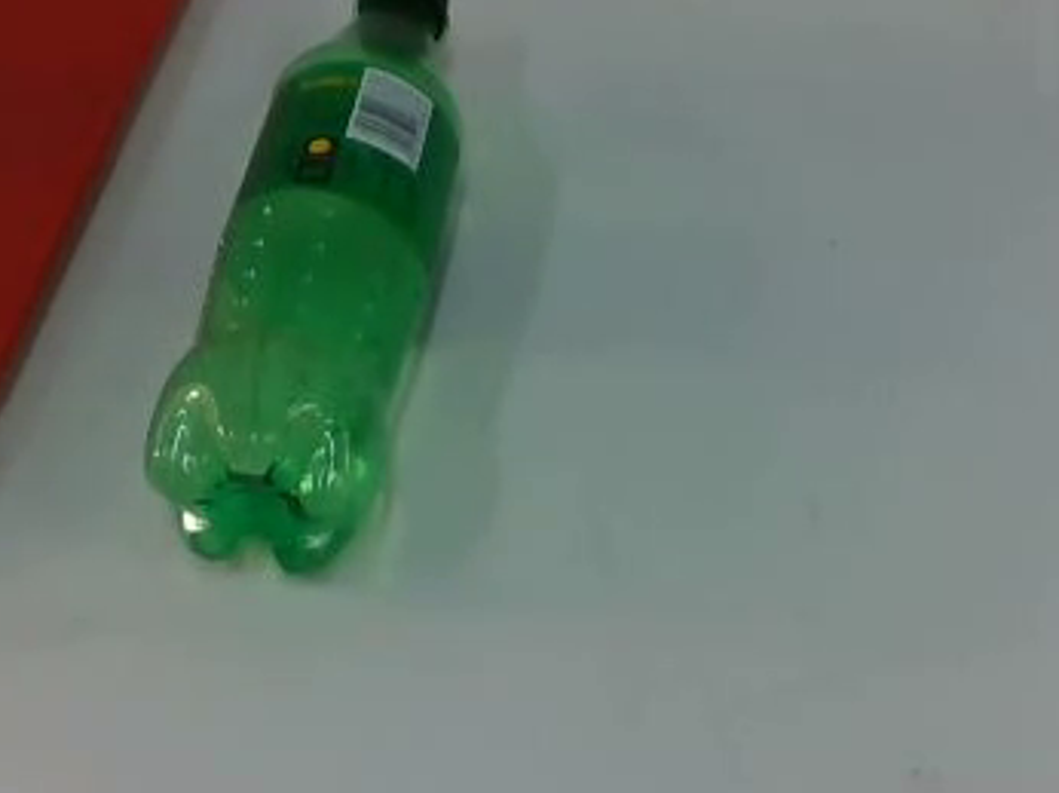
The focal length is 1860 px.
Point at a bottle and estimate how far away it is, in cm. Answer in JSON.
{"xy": [273, 414], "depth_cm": 48.3}
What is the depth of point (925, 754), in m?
0.464
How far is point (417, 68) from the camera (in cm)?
58.1
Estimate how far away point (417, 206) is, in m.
0.543
